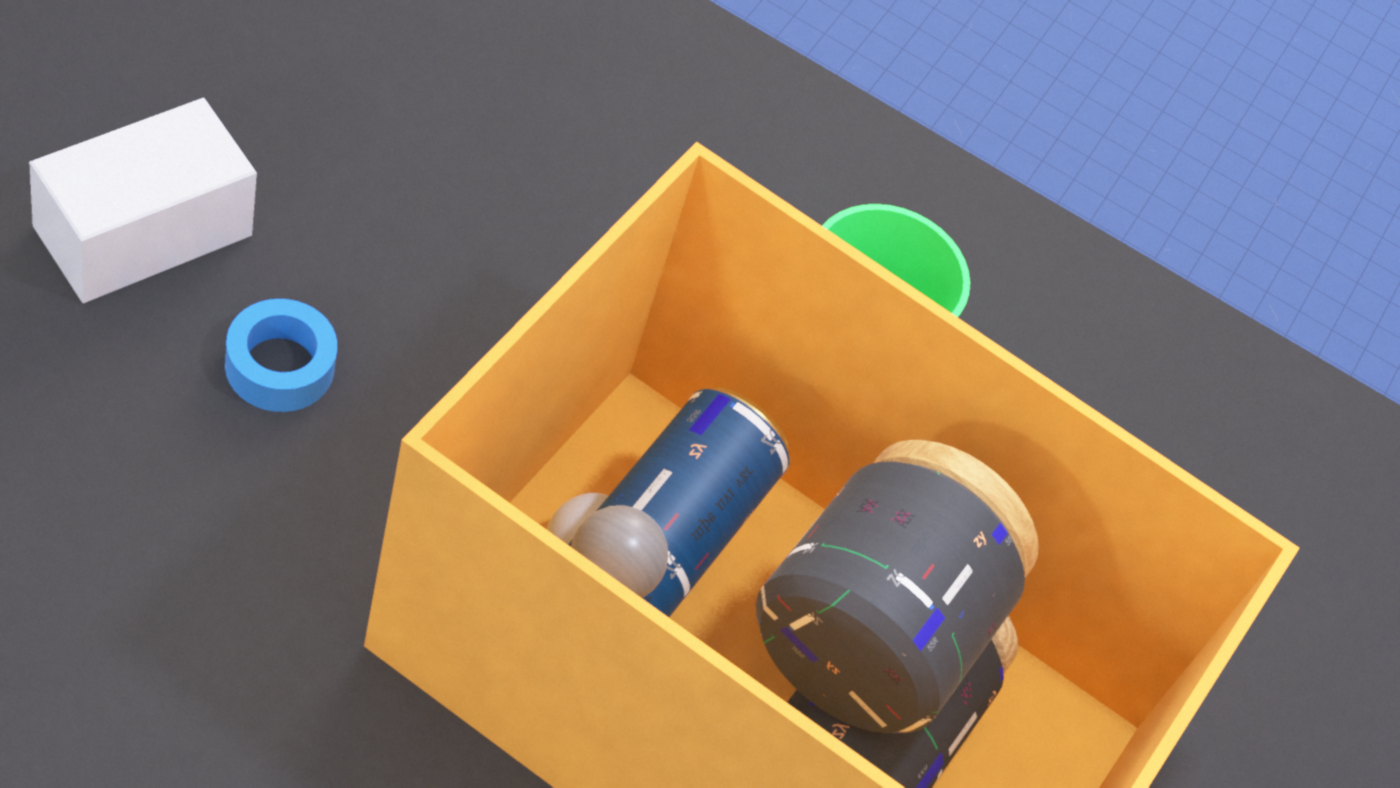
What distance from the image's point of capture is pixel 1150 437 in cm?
118.0

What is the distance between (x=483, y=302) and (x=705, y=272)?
0.14m

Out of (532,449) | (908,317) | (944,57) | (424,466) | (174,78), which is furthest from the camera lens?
(944,57)

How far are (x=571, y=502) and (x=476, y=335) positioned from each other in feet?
0.41

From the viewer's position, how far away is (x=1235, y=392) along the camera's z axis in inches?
47.51

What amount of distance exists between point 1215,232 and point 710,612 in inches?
46.74

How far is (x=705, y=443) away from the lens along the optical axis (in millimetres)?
1009

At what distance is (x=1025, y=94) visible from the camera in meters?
2.18

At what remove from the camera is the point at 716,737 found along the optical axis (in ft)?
2.95

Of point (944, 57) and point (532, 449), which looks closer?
point (532, 449)

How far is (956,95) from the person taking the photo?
2165 mm

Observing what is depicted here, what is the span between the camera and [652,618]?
870 mm

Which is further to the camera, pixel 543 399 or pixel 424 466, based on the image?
pixel 543 399

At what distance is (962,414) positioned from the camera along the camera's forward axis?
1.01 metres

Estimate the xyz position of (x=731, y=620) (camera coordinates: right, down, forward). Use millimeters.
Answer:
(14, 103, 1070)

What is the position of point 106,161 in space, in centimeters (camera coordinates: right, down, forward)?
(-27.2, -10.7, 108.2)

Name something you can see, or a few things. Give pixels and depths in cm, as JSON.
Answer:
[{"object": "jar", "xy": [898, 586], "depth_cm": 91.6}, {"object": "block", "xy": [142, 199], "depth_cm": 107.4}]

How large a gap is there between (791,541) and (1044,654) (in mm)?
127
